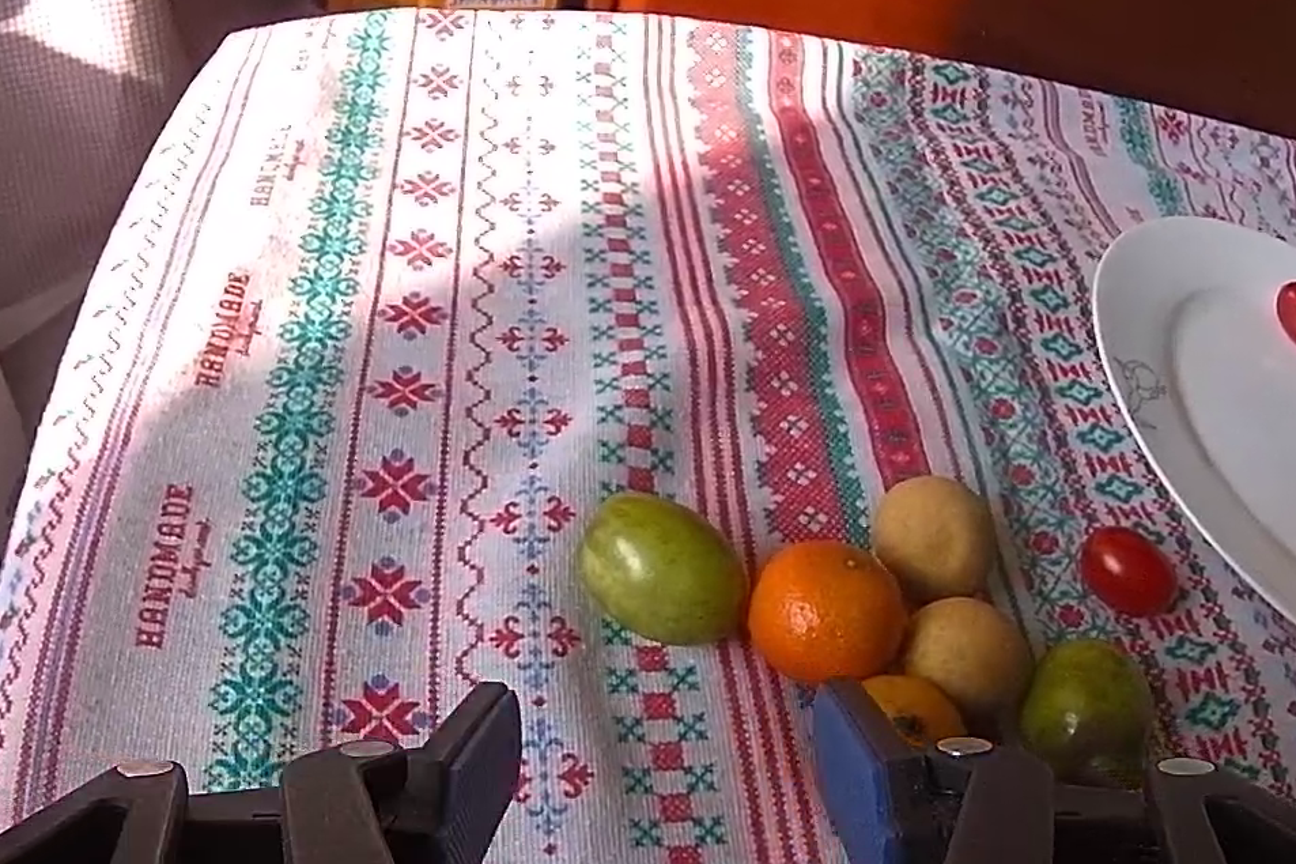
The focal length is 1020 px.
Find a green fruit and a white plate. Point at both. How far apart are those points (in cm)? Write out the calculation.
Green fruit: at (656, 566), depth ~ 20.1 cm
White plate: at (1236, 419), depth ~ 29.2 cm
Difference in the image plane ~ 18.7 cm
Depth difference = 29.2 - 20.1 = 9.1 cm
Distance = sqrt(difference in the image plane**2 + depth difference**2) = sqrt(18.7**2 + 9.1**2) = 20.8 cm
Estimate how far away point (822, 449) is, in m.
0.257
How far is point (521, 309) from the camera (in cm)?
27.1
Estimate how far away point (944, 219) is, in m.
0.334
